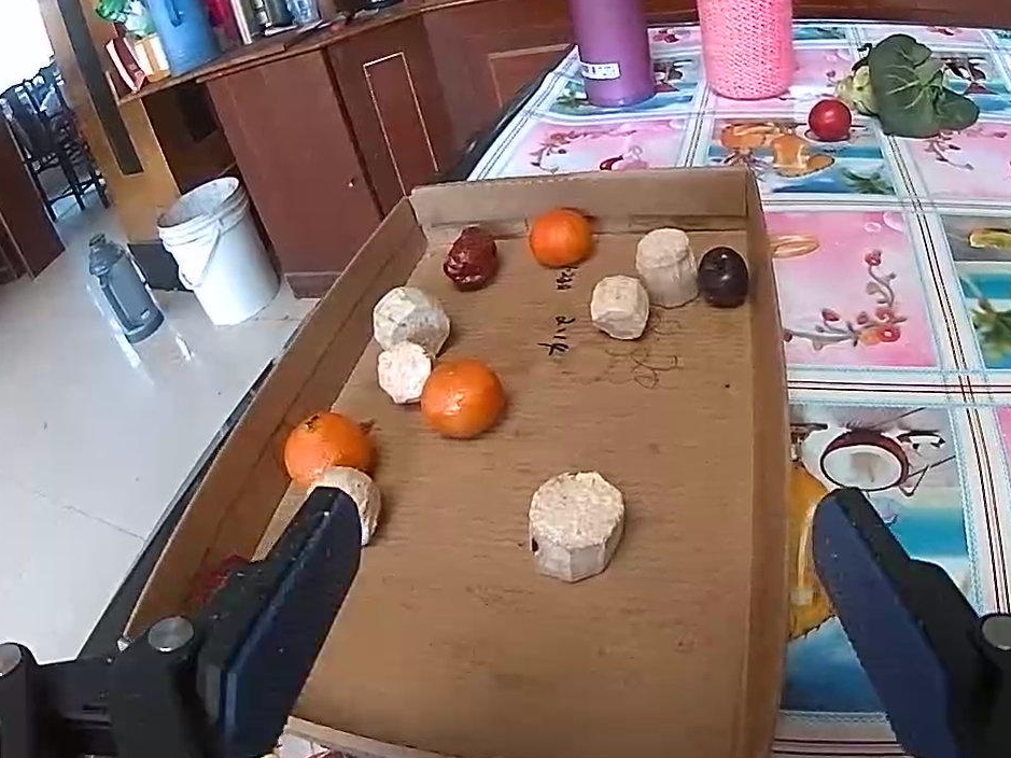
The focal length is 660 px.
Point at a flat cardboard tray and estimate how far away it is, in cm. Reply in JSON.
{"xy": [678, 730], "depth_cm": 16.1}
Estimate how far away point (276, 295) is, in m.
1.88
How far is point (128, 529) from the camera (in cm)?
121.7
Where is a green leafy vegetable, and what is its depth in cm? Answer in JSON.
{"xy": [910, 89], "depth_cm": 42.7}
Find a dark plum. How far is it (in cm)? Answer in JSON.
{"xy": [724, 278], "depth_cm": 30.0}
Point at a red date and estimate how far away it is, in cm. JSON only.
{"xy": [471, 258], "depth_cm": 34.3}
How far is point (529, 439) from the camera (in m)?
0.26
